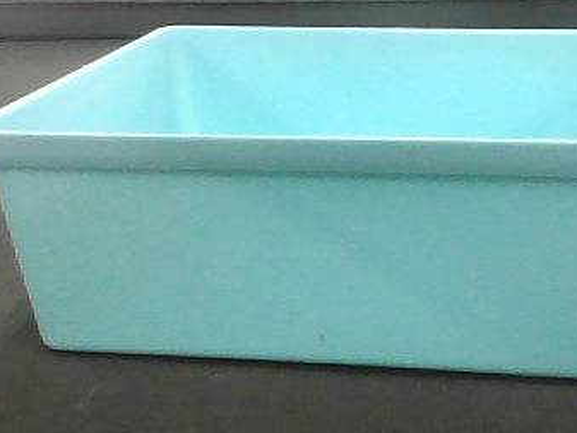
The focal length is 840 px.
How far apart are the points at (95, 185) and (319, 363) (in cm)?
11.3
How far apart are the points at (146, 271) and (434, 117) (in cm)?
25.0
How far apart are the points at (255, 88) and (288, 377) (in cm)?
25.0
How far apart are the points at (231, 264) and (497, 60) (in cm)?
25.5
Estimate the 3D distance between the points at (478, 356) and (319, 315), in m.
0.065
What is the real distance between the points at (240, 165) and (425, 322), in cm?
9.4
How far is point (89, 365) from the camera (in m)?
0.357
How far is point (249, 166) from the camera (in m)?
0.309
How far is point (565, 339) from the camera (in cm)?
32.5
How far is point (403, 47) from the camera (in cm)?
51.6
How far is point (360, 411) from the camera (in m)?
0.326
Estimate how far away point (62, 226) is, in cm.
33.2
